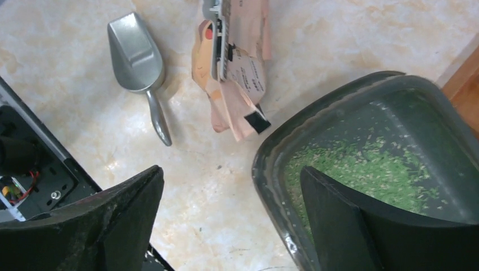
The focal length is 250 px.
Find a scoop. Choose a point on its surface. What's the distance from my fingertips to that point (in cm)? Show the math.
Where the fingertips would meet: at (233, 170), depth ≈ 14.9 cm
Scoop: at (136, 60), depth ≈ 41.6 cm
Forward = object depth − fingertip depth = 41.6 − 14.9 = 26.7 cm
Right of the fingertips ≈ -17.2 cm
Down from the fingertips ≈ -15.1 cm
Distance = √(forward² + right² + down²) = √(26.7² + (-17.2)² + (-15.1)²) = 35.2 cm
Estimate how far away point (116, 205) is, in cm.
9.1
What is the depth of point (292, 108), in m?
0.393
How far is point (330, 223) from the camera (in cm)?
10.4
